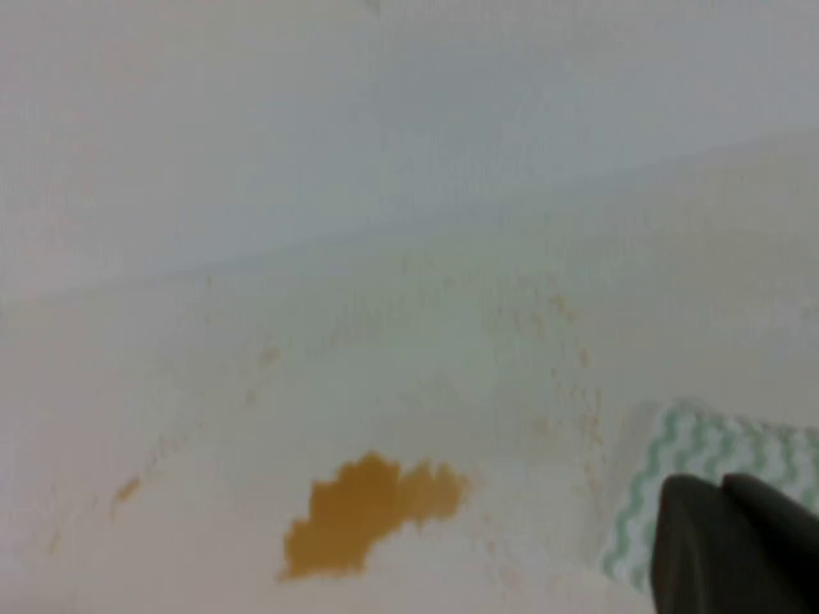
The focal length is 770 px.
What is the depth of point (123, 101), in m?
0.566
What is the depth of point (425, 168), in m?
0.583
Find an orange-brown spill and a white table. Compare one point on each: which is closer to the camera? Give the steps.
Orange-brown spill: at (365, 511), depth ≈ 46.0 cm
White table: at (193, 385), depth ≈ 59.1 cm
Compare the depths: 46.0 < 59.1
Answer: orange-brown spill
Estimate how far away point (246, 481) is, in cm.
51.0
